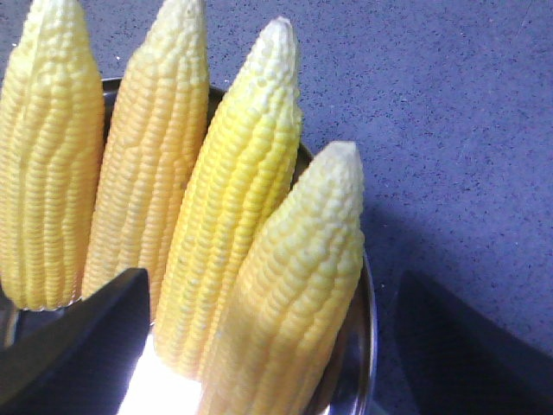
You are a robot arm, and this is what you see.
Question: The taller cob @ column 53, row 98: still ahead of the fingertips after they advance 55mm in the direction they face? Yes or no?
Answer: yes

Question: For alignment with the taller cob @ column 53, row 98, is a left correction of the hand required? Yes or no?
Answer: yes

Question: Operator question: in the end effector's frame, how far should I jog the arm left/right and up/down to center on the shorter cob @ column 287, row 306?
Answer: Go 0.004m right and 0.024m down.

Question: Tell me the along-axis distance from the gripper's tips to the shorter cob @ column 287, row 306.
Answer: Something like 0.032m.

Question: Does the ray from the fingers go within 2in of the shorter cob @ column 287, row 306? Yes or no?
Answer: yes

